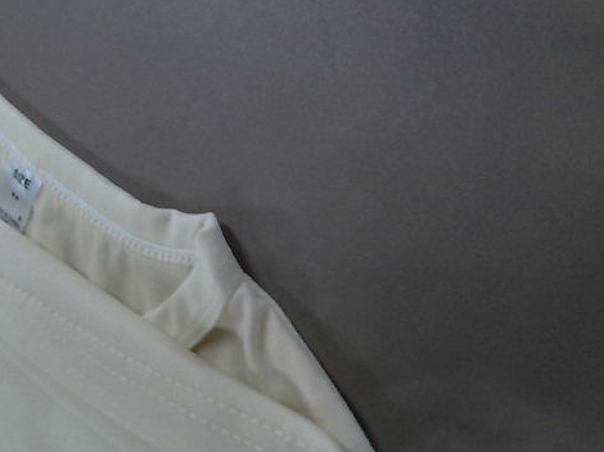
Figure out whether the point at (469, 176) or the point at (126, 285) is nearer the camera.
the point at (469, 176)
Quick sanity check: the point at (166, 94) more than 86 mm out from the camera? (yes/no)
yes
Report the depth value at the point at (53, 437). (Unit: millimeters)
200 mm
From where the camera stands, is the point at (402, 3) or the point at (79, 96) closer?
the point at (402, 3)
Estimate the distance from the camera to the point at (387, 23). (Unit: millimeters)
163 mm
